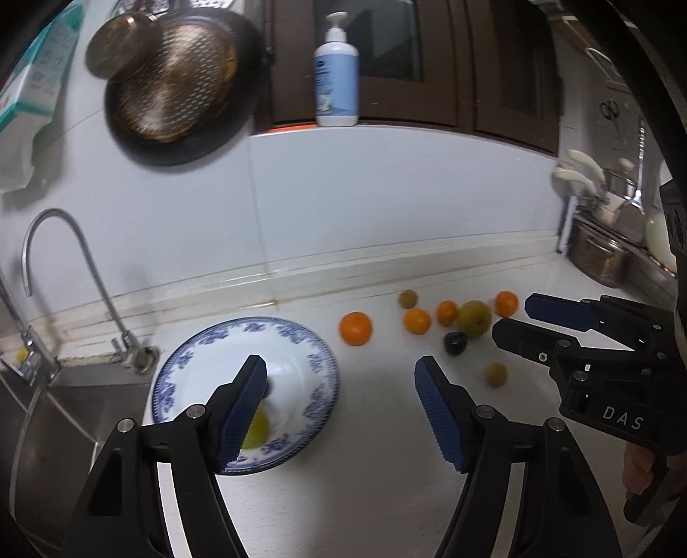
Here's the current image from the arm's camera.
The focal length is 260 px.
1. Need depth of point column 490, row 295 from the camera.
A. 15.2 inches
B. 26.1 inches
A
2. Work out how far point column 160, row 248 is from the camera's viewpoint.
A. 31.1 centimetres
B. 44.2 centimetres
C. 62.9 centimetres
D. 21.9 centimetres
A
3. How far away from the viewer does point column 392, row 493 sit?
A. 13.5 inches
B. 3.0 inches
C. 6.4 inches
C
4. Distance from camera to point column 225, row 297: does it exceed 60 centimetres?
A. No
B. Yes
A
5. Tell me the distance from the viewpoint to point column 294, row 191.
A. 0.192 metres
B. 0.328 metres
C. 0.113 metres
B
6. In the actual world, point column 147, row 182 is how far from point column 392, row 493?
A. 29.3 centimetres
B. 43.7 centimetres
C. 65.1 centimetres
B
